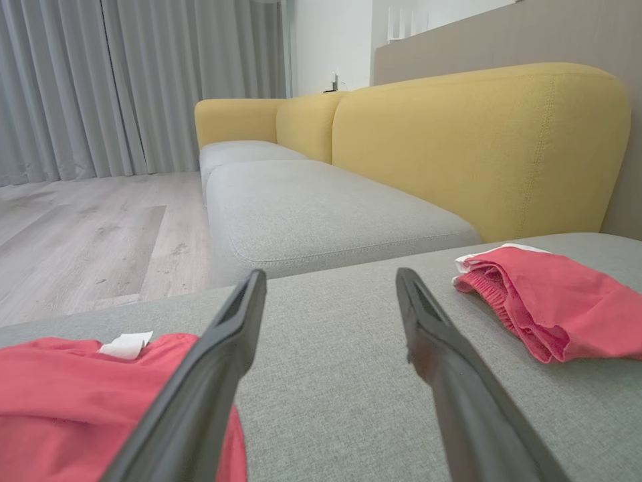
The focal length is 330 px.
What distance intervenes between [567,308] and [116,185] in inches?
126.53

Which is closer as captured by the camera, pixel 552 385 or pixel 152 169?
pixel 552 385

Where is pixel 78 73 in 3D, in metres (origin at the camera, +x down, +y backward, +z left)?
(-1.433, -2.829, 2.076)

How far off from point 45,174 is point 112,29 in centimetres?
140.1

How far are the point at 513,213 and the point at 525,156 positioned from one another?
0.396 ft

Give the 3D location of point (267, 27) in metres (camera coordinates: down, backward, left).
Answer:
(-2.069, -3.232, 0.513)

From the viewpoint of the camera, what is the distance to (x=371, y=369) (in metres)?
0.24

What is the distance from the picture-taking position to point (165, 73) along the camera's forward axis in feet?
10.04

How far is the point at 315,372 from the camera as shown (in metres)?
0.24

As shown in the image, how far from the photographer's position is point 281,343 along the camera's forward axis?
0.28 m

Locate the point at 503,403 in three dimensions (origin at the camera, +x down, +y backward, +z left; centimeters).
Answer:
(3.1, -5.9, -3.5)

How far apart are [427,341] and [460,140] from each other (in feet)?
2.77

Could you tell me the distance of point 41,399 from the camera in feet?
0.51

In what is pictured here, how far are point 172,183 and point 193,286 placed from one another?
196.2 centimetres

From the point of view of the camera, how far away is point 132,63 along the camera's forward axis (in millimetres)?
2950

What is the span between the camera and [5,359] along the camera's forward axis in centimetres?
18.6

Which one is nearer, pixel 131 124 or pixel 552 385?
pixel 552 385

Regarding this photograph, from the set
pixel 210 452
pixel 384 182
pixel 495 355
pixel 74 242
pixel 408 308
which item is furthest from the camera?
pixel 74 242

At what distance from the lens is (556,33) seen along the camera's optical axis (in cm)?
84.7

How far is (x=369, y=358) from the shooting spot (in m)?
0.26

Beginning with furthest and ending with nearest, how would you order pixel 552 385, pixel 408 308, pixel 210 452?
1. pixel 552 385
2. pixel 408 308
3. pixel 210 452

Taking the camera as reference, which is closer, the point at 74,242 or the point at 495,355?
the point at 495,355

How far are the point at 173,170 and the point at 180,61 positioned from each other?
1.00m
